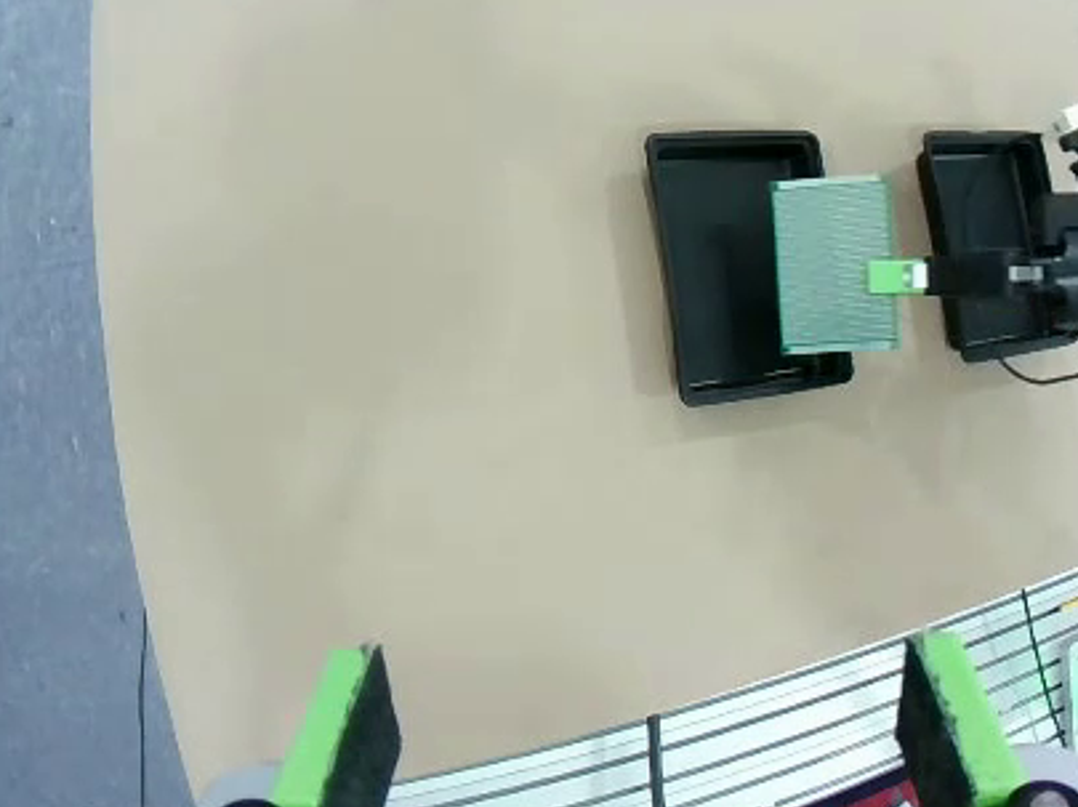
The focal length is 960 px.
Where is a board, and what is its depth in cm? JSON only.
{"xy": [834, 265], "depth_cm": 63.7}
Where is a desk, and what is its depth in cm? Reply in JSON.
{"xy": [381, 249], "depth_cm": 59.8}
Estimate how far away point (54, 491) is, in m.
1.231
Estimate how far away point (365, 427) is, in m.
0.586
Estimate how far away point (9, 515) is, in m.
1.200
